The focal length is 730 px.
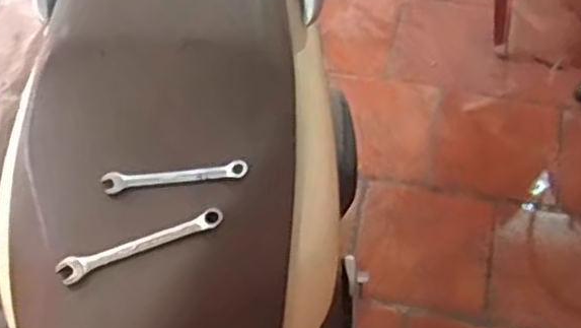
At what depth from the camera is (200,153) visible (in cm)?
81.8

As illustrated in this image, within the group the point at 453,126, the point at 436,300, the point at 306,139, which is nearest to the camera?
the point at 306,139

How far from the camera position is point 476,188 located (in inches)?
68.13

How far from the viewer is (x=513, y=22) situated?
189.3 centimetres

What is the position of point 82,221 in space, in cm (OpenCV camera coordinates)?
(-22.0, 6.1, 78.7)

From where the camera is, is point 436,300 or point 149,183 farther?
point 436,300

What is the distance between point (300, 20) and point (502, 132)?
92.5 centimetres

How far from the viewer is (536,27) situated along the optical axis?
1.913 metres

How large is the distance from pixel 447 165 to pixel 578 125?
0.327m

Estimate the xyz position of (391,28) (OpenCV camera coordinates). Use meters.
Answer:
(0.265, -0.353, 1.918)

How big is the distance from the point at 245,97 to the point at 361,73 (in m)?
1.051

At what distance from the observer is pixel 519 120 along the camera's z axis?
1.740 m

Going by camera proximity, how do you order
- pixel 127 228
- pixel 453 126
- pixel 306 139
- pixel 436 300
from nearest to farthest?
pixel 127 228, pixel 306 139, pixel 436 300, pixel 453 126

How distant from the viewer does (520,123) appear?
1732 mm

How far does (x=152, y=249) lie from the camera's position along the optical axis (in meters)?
0.771

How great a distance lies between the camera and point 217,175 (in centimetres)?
80.2

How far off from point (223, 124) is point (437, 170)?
1.007 m

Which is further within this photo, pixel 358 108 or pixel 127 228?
pixel 358 108

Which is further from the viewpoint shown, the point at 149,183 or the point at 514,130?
the point at 514,130

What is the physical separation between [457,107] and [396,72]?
0.585 ft

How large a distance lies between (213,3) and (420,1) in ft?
3.950

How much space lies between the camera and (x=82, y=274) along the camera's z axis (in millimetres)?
751

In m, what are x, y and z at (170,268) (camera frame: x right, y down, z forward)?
(-0.126, 0.110, 0.779)
